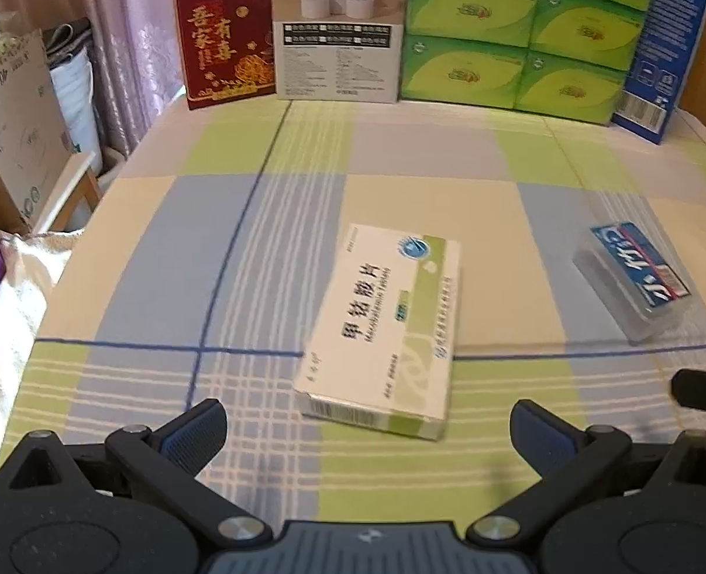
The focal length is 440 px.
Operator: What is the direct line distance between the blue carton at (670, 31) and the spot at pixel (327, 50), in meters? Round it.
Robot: Looks like 0.40 m.
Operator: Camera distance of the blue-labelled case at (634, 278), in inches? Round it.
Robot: It's roughly 9 in from the lens.
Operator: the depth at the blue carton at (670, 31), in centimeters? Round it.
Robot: It's roughly 33 cm from the lens.
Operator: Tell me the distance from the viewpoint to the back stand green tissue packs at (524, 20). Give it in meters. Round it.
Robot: It's roughly 0.36 m from the lens.
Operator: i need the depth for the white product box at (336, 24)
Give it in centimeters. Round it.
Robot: The depth is 38 cm.
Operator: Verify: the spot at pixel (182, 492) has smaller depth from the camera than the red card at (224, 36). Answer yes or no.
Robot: yes
